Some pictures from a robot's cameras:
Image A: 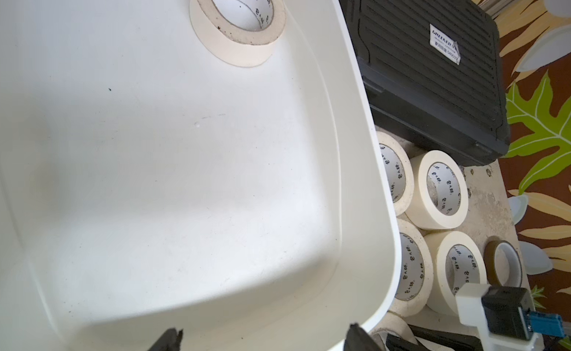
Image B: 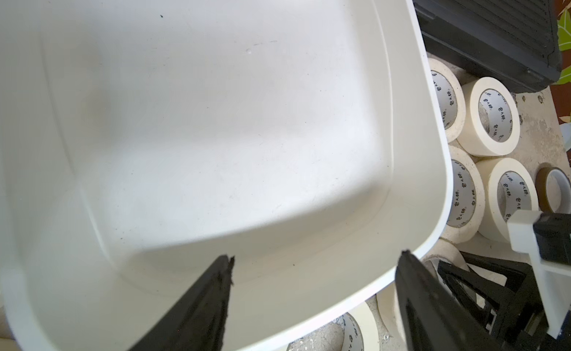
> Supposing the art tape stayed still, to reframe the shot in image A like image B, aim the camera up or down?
Down.
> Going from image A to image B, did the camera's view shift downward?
Yes.
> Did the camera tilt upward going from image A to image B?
No.
